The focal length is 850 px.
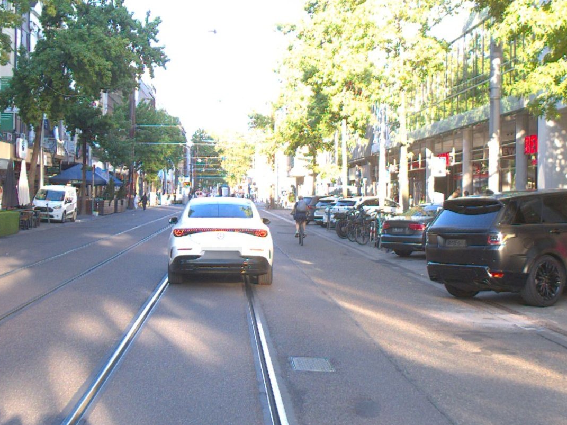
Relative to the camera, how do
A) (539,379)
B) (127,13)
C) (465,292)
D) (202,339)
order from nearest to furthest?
(539,379), (202,339), (465,292), (127,13)

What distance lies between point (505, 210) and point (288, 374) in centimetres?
695

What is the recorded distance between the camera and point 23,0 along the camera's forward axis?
2715 centimetres

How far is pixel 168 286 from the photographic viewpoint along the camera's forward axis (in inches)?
573

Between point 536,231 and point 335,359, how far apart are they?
6.18m

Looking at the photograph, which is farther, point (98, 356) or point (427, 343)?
point (427, 343)

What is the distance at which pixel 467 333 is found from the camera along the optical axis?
34.2 feet

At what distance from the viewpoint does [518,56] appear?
12827 mm

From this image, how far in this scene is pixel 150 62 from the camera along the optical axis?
139ft

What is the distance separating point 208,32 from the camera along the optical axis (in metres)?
23.5

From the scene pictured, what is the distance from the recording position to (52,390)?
6655mm

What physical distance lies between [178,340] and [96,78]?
3007 cm

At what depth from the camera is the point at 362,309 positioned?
12.1m

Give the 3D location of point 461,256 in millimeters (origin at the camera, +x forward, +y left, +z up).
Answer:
(13629, -2799, -657)

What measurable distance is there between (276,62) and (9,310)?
47107mm

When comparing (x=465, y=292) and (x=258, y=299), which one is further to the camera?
(x=465, y=292)

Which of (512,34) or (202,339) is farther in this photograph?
(512,34)

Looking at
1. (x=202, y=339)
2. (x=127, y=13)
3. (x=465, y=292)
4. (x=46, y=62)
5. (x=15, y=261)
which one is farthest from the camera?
(x=127, y=13)

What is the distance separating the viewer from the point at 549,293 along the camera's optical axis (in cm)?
1354

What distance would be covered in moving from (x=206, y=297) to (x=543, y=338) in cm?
498

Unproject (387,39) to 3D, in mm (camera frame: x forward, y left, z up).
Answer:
(27104, -3268, 5200)

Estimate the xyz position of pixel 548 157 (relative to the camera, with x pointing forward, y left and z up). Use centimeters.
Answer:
(2481, -755, 151)

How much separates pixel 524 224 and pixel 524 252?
1.35 feet
